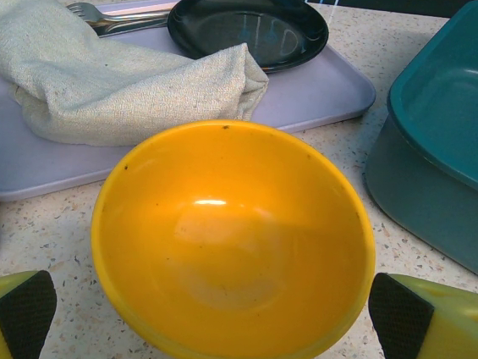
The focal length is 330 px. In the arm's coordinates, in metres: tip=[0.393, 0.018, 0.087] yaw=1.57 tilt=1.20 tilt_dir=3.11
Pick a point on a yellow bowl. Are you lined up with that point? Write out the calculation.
Yellow bowl: at (233, 238)
Going straight down, the gripper lands at: (202, 336)
Error right in the image ≈ 0.017 m
Error up in the image ≈ 0.055 m
Image right, in the arm's axes = (cos(yaw), sin(yaw)) = (cos(1.57), sin(1.57)) = (0.001, 1.000)
Image up, in the arm's axes = (-sin(yaw), cos(yaw)) = (-1.000, 0.001)
Move = error right × image right + error up × image up = 0.017 × (0.001, 1.000) + 0.055 × (-1.000, 0.001) = (-0.055, 0.017) m
Target = tip + move = (0.393, 0.018) + (-0.055, 0.017) = (0.338, 0.035) m
Distance to move = √((-0.055)² + 0.017²) = 0.058 m
Lined up (within 0.02 m)? 0.058 ≥ 0.02, so no
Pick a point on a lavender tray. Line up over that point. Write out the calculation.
Lavender tray: at (317, 102)
Going straight down, the gripper lands at: (202, 336)
Error right in the image ≈ 0.091 m
Error up in the image ≈ 0.183 m
Image right, in the arm's axes = (cos(yaw), sin(yaw)) = (cos(1.57), sin(1.57)) = (0.001, 1.000)
Image up, in the arm's axes = (-sin(yaw), cos(yaw)) = (-1.000, 0.001)
Move = error right × image right + error up × image up = 0.091 × (0.001, 1.000) + 0.183 × (-1.000, 0.001) = (-0.183, 0.091) m
Target = tip + move = (0.393, 0.018) + (-0.183, 0.091) = (0.210, 0.109) m
Distance to move = √((-0.183)² + 0.091²) = 0.204 m
Lined up before moving (within 0.02 m)? 0.204 ≥ 0.02, so no
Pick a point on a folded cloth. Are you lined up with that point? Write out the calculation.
Folded cloth: at (106, 77)
Going straight down, the gripper lands at: (202, 336)
Error right in the image ≈ -0.073 m
Error up in the image ≈ 0.170 m
Image right, in the arm's axes = (cos(yaw), sin(yaw)) = (cos(1.57), sin(1.57)) = (0.001, 1.000)
Image up, in the arm's axes = (-sin(yaw), cos(yaw)) = (-1.000, 0.001)
Move = error right × image right + error up × image up = -0.073 × (0.001, 1.000) + 0.170 × (-1.000, 0.001) = (-0.170, -0.073) m
Target = tip + move = (0.393, 0.018) + (-0.170, -0.073) = (0.223, -0.055) m
Distance to move = √((-0.170)² + (-0.073)²) = 0.185 m
Lined up (within 0.02 m)? 0.185 ≥ 0.02, so no
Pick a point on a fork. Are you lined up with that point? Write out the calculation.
Fork: at (106, 19)
Going straight down, the gripper lands at: (202, 336)
Error right in the image ≈ -0.100 m
Error up in the image ≈ 0.286 m
Image right, in the arm's axes = (cos(yaw), sin(yaw)) = (cos(1.57), sin(1.57)) = (0.001, 1.000)
Image up, in the arm's axes = (-sin(yaw), cos(yaw)) = (-1.000, 0.001)
Move = error right × image right + error up × image up = -0.100 × (0.001, 1.000) + 0.286 × (-1.000, 0.001) = (-0.286, -0.100) m
Target = tip + move = (0.393, 0.018) + (-0.286, -0.100) = (0.107, -0.082) m
Distance to move = √((-0.286)² + (-0.100)²) = 0.303 m
Lined up (within 0.02 m)? 0.303 ≥ 0.02, so no
